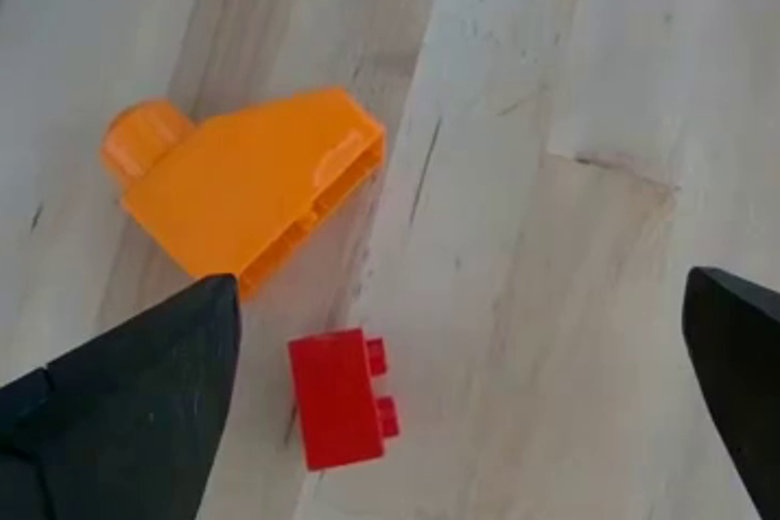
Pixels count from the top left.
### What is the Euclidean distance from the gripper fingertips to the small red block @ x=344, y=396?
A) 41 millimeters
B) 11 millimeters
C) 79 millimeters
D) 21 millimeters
C

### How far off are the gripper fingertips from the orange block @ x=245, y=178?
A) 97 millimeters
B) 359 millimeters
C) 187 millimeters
A

